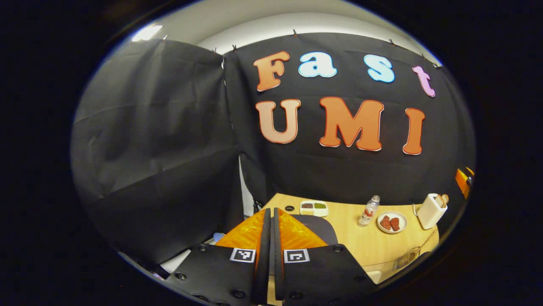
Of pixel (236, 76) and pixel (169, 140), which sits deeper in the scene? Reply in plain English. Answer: Pixel (236, 76), I'd say.
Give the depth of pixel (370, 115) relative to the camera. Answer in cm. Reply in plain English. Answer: 53.6 cm.
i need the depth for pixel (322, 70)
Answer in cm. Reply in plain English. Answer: Approximately 59.3 cm.
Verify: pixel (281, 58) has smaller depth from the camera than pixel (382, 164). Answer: No
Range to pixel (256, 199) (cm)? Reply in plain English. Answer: 120.6 cm, roughly.
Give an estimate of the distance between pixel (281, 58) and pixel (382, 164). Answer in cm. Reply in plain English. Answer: Estimated: 96.9 cm.
